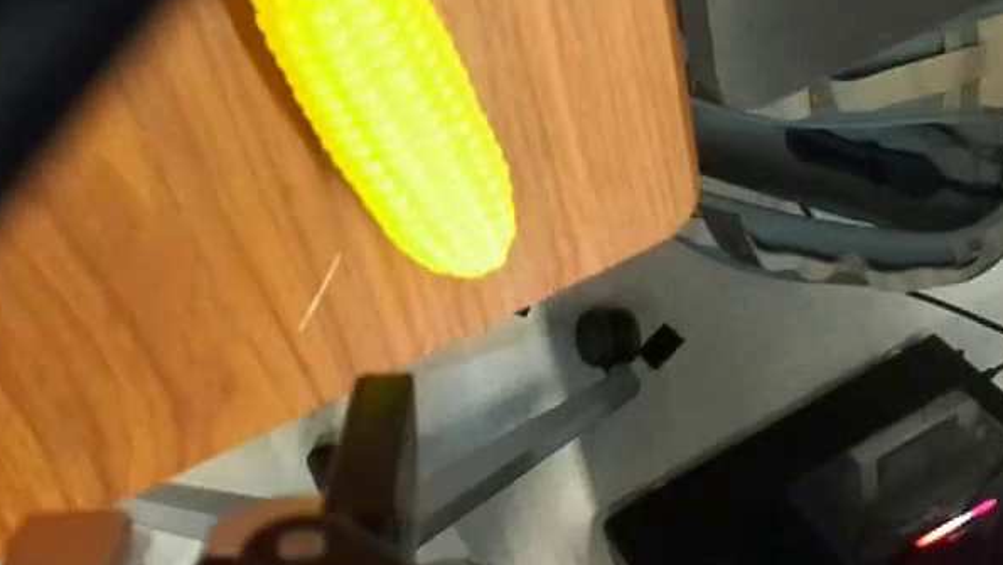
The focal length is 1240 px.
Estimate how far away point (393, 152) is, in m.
0.250
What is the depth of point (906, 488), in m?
1.511
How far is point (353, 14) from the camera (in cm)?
23.2
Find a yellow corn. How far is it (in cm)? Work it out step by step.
Location: (349, 22)
Edge pixels: (314, 129), (457, 52)
Size in pixels = √((457 - 314)² + (129 - 52)²) = 162 px
Physical size ≈ 3.3 cm
Distance from the camera = focal length · physical size / size in pixels = 1240 · 3.3 / 162 = 25.3 cm
